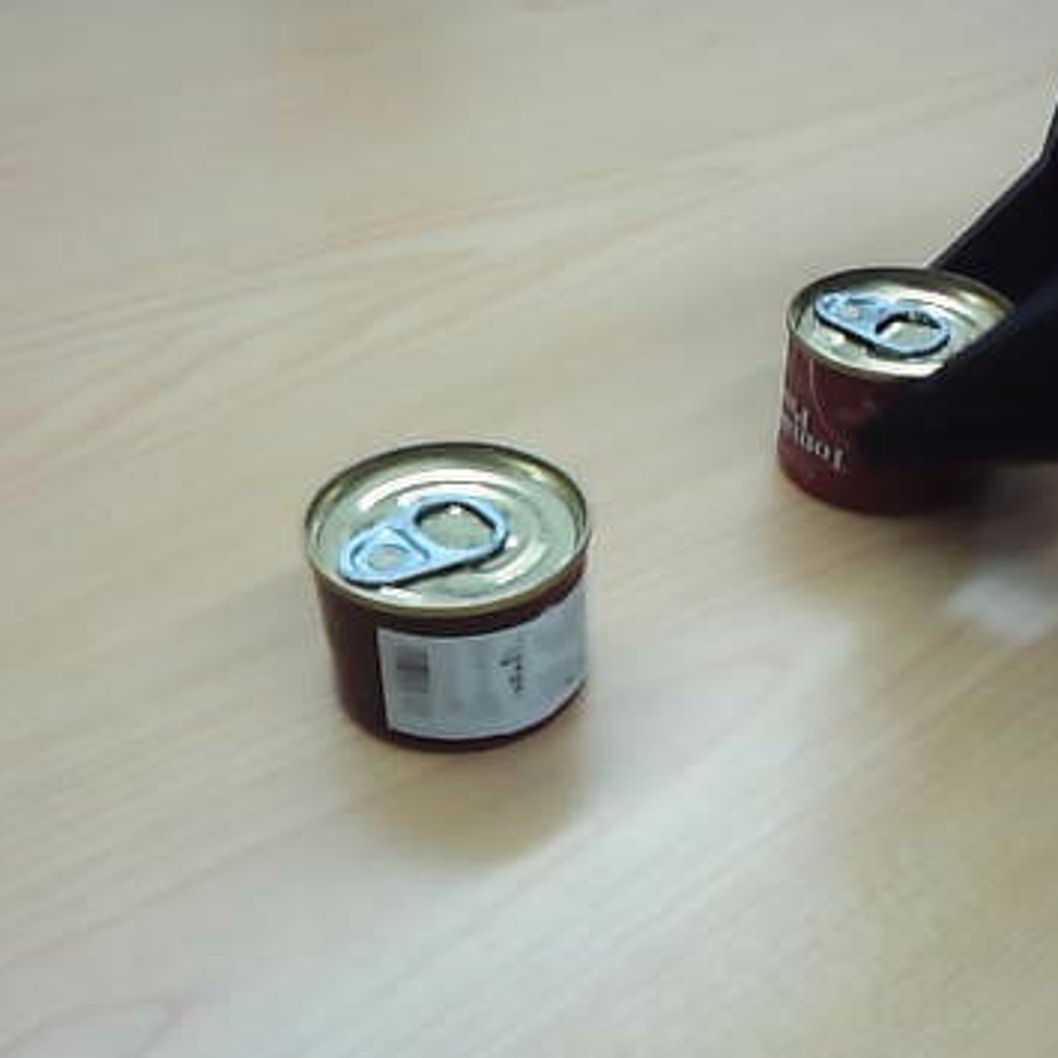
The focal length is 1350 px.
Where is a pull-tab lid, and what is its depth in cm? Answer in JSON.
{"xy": [449, 593], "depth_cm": 24.8}
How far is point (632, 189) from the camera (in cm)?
47.8
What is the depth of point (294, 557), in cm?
32.1
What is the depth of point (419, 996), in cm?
23.1
